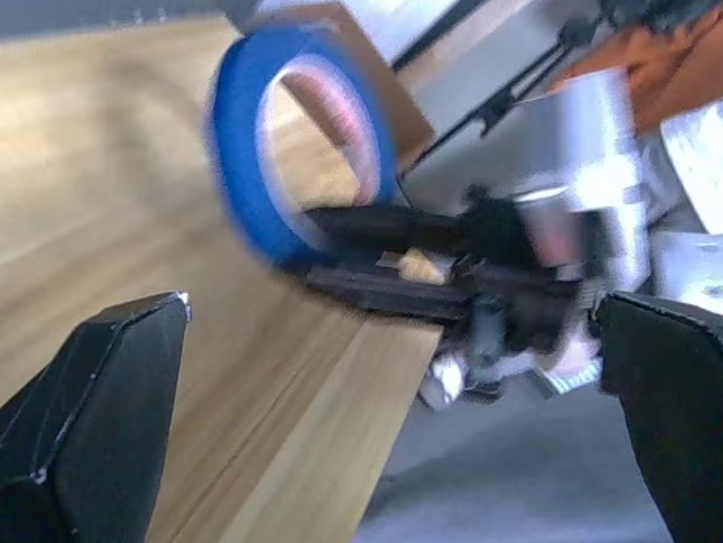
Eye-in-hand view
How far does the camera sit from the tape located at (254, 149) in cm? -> 21.9
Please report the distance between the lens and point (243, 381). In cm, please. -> 26.0
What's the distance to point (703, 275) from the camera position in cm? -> 25.9
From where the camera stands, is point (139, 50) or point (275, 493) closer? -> point (275, 493)
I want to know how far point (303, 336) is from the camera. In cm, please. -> 30.2
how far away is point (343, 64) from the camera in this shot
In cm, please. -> 27.8
